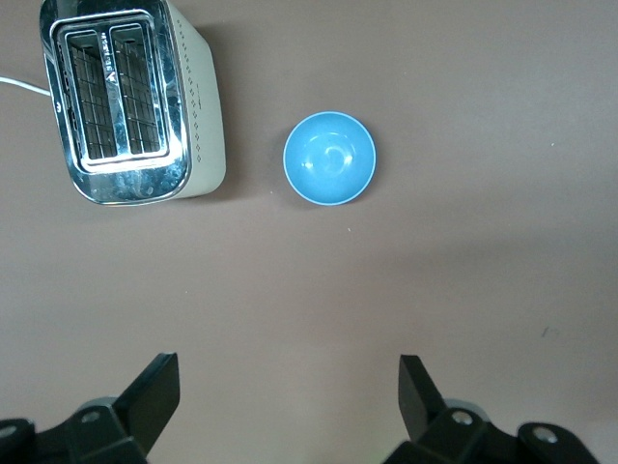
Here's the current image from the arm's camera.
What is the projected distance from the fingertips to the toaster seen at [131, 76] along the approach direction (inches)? 11.5 inches more.
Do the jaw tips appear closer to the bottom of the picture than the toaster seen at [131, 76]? Yes.
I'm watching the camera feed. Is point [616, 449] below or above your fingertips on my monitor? Point [616, 449] appears below the fingertips in the frame.
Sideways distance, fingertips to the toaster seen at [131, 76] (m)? From here, 0.201 metres to the left.
